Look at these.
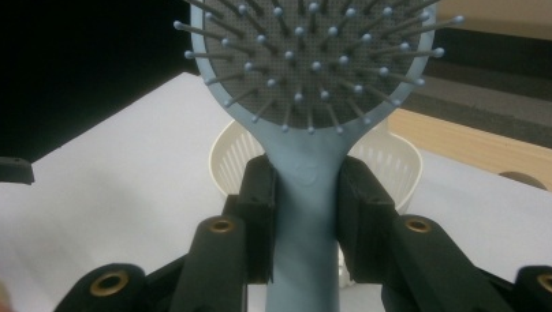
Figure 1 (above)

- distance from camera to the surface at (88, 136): 45.2 centimeters.
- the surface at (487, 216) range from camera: 28.5 centimeters.
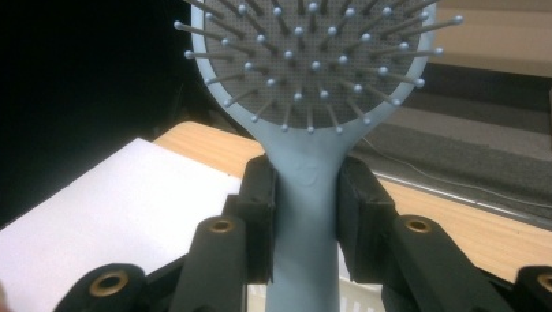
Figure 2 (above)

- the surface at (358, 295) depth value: 17.1 centimeters.
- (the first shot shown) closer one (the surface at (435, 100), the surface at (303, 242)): The surface at (303, 242).
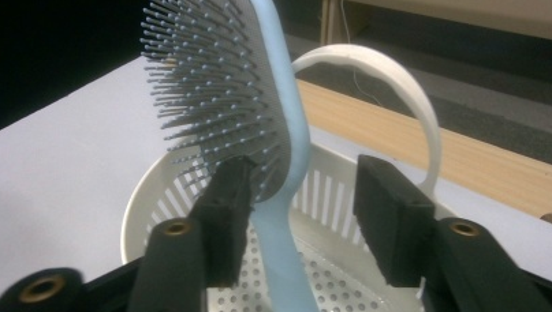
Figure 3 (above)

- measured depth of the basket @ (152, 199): 15.2 centimeters.
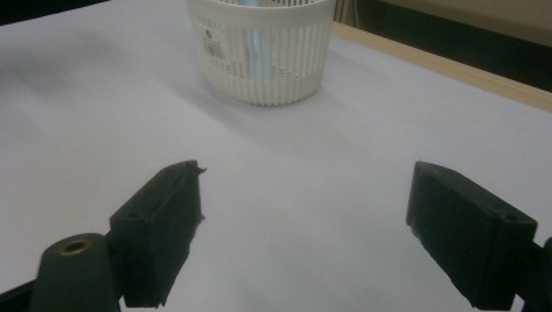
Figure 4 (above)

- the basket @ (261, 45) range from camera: 26.2 centimeters.
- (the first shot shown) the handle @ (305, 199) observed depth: 9.1 centimeters.
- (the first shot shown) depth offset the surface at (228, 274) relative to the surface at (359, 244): -2.1 centimeters.
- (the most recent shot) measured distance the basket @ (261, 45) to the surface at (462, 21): 147.7 centimeters.
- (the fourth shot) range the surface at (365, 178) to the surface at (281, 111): 11.5 centimeters.
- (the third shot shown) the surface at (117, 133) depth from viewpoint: 33.5 centimeters.
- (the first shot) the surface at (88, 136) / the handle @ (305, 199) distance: 47.0 centimeters.
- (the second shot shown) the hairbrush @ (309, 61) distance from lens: 8.3 centimeters.
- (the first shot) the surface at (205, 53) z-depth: 8.2 centimeters.
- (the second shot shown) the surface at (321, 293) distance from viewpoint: 9.2 centimeters.
